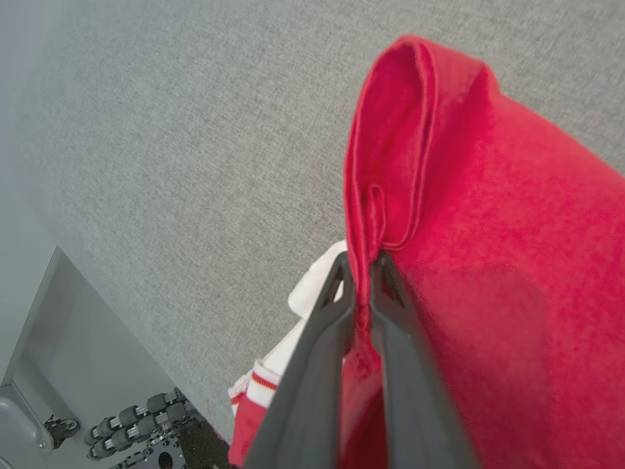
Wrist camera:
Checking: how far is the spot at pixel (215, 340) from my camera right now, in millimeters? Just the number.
180

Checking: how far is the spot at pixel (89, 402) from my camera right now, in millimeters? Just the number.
692

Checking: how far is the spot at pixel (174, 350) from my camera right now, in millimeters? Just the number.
202

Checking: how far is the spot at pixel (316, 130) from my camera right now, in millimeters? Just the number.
155

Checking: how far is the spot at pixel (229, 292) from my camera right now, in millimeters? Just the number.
174

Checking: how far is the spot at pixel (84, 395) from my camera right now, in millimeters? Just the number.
699

